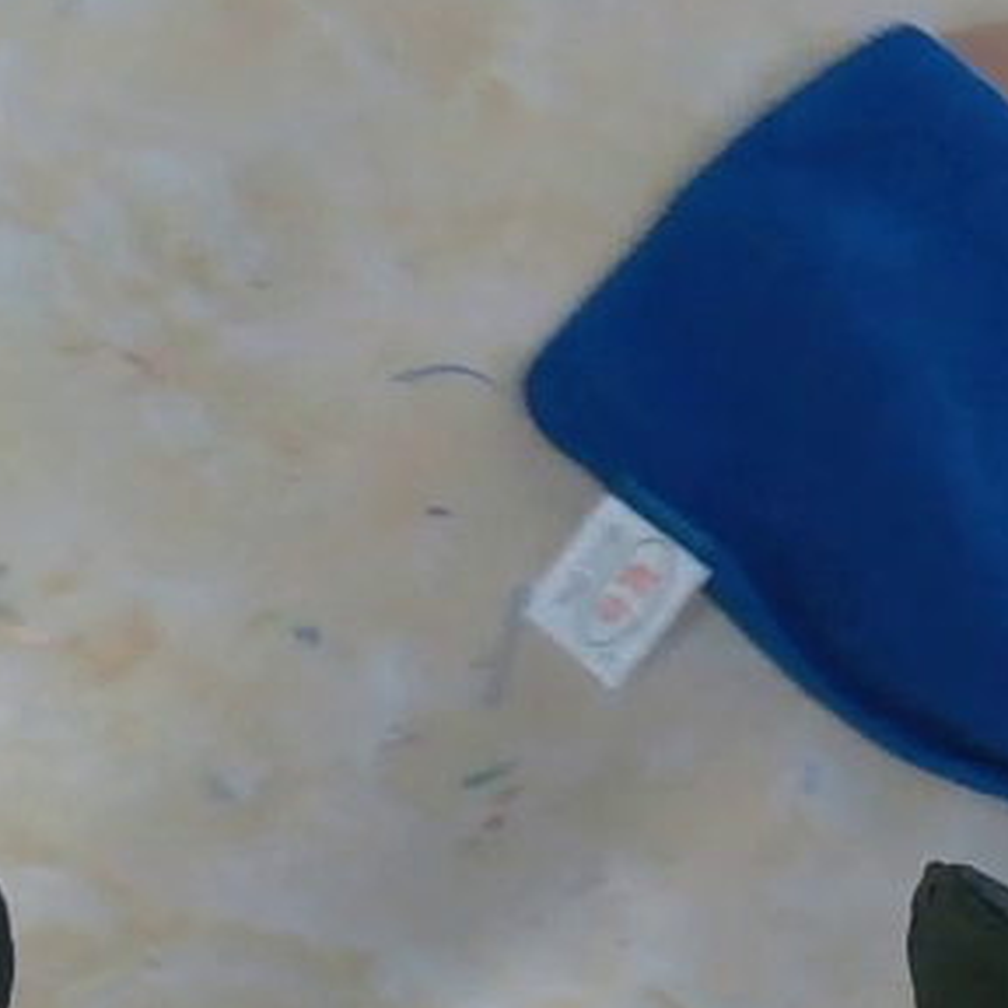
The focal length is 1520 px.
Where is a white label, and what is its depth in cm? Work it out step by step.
Pixel: (603, 603)
Edge pixels: (567, 650), (660, 532)
Size in pixels = √((660 − 567)² + (650 − 532)²) = 150 px
Real size ≈ 3.0 cm
Depth = focal length × real size ÷ size in pixels = 1520 × 3.0 ÷ 150 = 30.4 cm
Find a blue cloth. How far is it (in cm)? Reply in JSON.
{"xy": [894, 376], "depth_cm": 27.6}
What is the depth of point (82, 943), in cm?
28.9
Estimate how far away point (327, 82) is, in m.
0.301
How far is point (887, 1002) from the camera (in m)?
0.305
